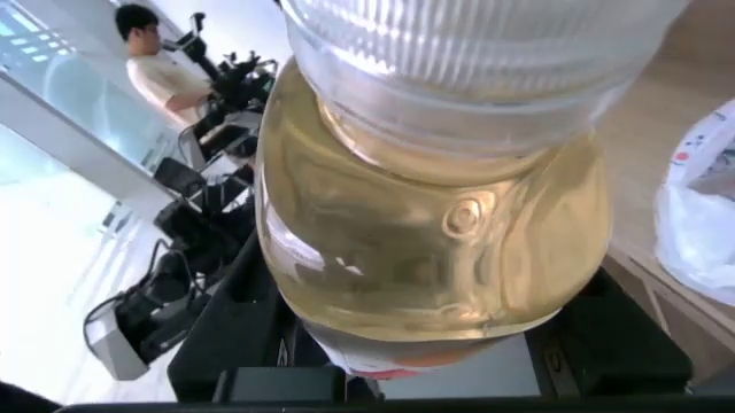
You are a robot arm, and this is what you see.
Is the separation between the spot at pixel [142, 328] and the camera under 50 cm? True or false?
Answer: False.
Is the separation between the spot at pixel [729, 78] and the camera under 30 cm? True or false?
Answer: False.
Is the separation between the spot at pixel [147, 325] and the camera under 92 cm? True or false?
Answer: True.
